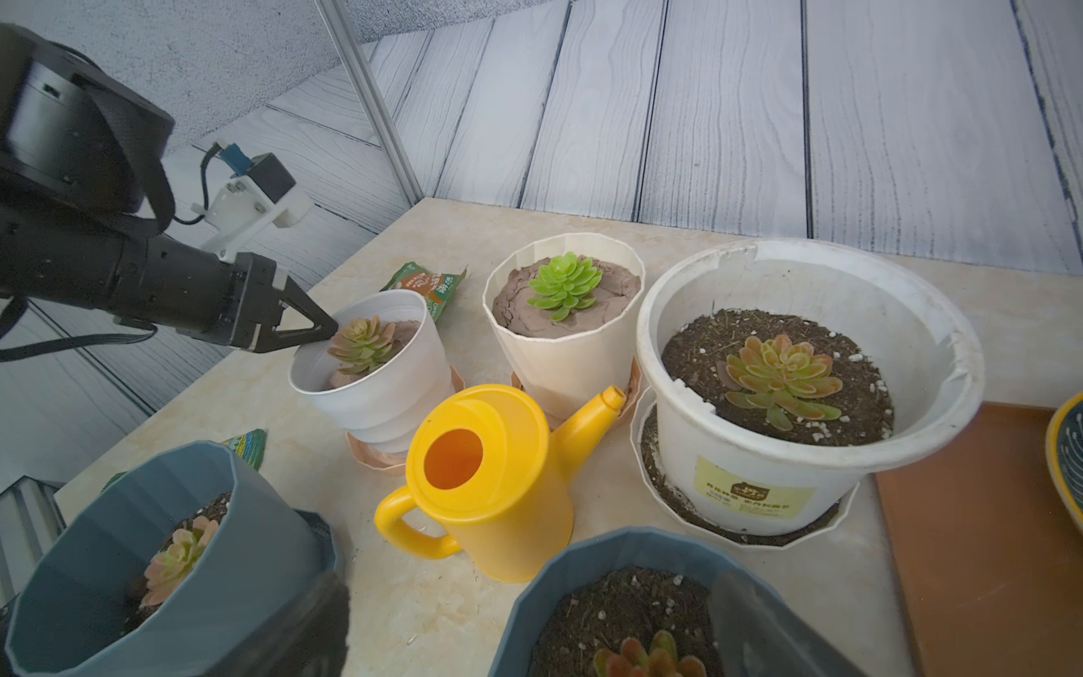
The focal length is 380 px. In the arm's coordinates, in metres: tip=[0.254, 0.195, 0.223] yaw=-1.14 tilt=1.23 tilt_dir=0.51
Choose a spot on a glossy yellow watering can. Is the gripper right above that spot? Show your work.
Glossy yellow watering can: pixel (499, 493)
Going straight down, the gripper lands at: (589, 658)
Gap right in the picture: about -0.042 m
Gap up in the picture: about 0.069 m
Picture right, in the arm's axes = (cos(yaw), sin(yaw)) = (cos(-1.14), sin(-1.14)) = (0.418, -0.909)
Picture up, in the arm's axes = (-sin(yaw), cos(yaw)) = (0.909, 0.418)
Move = gap right * picture right + gap up * picture up = -0.042 * (0.418, -0.909) + 0.069 * (0.909, 0.418) = (0.045, 0.067) m
Target = tip + move = (0.254, 0.195) + (0.045, 0.067) = (0.299, 0.262) m
Length of the move = sqrt(0.045^2 + 0.067^2) = 0.081 m
Lined up (within 0.02 m)? 0.081 >= 0.02, so no
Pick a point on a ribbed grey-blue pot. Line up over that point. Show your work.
Ribbed grey-blue pot: pixel (616, 536)
Going straight down, the gripper lands at: (589, 658)
Gap right in the picture: about 0.020 m
Gap up in the picture: about 0.040 m
Picture right, in the arm's axes = (cos(yaw), sin(yaw)) = (cos(-1.14), sin(-1.14)) = (0.418, -0.909)
Picture up, in the arm's axes = (-sin(yaw), cos(yaw)) = (0.909, 0.418)
Move = gap right * picture right + gap up * picture up = 0.020 * (0.418, -0.909) + 0.040 * (0.909, 0.418) = (0.045, -0.001) m
Target = tip + move = (0.254, 0.195) + (0.045, -0.001) = (0.299, 0.194) m
Length of the move = sqrt(0.045^2 + (-0.001)^2) = 0.045 m
Lined up already (within 0.02 m)? 0.045 >= 0.02, so no
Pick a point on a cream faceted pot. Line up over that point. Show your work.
Cream faceted pot: pixel (562, 363)
Going straight down, the gripper lands at: (589, 658)
Gap right in the picture: about -0.004 m
Gap up in the picture: about 0.168 m
Picture right, in the arm's axes = (cos(yaw), sin(yaw)) = (cos(-1.14), sin(-1.14)) = (0.418, -0.909)
Picture up, in the arm's axes = (-sin(yaw), cos(yaw)) = (0.909, 0.418)
Move = gap right * picture right + gap up * picture up = -0.004 * (0.418, -0.909) + 0.168 * (0.909, 0.418) = (0.151, 0.074) m
Target = tip + move = (0.254, 0.195) + (0.151, 0.074) = (0.405, 0.269) m
Length of the move = sqrt(0.151^2 + 0.074^2) = 0.168 m
Lined up already (within 0.02 m)? 0.168 >= 0.02, so no
